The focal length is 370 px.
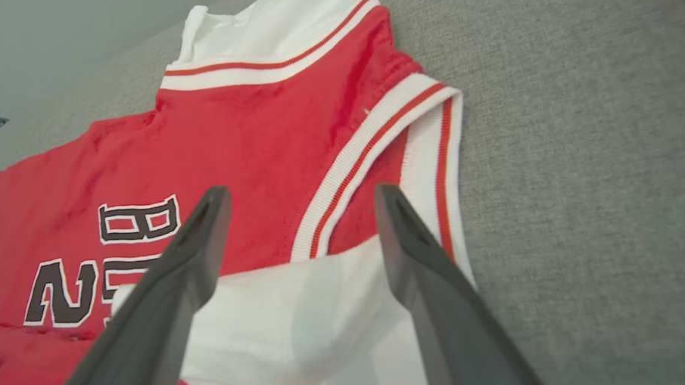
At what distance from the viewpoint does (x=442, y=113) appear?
149 millimetres

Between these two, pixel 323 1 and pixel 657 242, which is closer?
pixel 657 242

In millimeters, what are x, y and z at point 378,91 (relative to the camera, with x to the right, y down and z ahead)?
(14, -41, 152)

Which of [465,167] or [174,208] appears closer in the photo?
[465,167]

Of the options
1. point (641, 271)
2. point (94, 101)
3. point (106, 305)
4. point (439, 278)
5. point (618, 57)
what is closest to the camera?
point (439, 278)

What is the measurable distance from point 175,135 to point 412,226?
0.536 feet

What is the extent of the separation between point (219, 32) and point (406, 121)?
5.96 inches

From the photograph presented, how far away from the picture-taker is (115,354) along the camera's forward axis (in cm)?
5.8

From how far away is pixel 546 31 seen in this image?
15.2 centimetres

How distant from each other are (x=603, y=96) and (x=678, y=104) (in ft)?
0.07

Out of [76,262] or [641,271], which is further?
[76,262]

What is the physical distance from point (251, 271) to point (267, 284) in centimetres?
2.8

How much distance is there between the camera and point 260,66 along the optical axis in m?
0.20

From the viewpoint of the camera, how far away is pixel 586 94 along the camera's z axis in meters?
0.14

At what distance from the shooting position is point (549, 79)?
144 millimetres

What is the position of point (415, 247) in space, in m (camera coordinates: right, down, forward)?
(0.016, 0.012, 0.086)

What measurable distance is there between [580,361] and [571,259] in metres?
0.03

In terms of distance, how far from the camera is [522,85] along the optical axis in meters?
0.15

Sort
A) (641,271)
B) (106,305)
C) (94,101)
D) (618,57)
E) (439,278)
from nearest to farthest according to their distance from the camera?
(439,278) < (641,271) < (618,57) < (106,305) < (94,101)

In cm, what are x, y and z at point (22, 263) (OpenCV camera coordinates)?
(-23.7, 5.5, 24.6)

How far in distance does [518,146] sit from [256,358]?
115 mm

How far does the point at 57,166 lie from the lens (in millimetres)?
264

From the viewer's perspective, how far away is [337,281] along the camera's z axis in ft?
0.42
